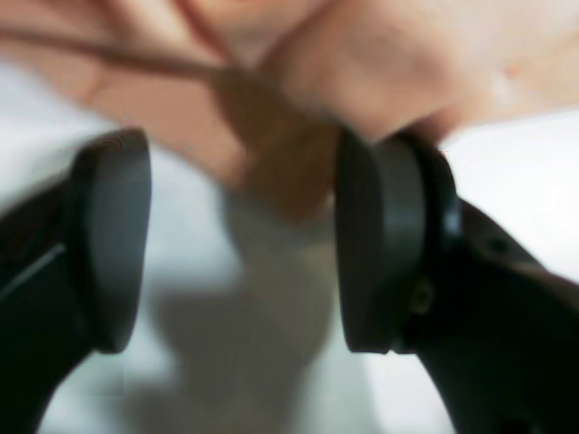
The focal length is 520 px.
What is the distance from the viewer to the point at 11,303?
7.1cm

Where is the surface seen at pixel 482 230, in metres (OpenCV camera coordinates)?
(0.032, 0.002, 0.088)

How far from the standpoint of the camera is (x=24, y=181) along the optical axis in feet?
0.371

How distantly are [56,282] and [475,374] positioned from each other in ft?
0.218

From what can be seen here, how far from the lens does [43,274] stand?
77mm

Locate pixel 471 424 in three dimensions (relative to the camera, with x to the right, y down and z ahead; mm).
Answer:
(28, 32, 84)

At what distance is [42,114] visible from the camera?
0.113 meters

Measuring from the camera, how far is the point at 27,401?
0.078m

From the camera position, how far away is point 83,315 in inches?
3.48

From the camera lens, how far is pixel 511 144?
0.454ft

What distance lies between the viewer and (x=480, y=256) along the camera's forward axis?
0.081 meters

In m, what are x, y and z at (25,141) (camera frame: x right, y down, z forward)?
(-0.060, -0.017, 0.114)

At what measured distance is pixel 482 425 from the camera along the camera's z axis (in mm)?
81
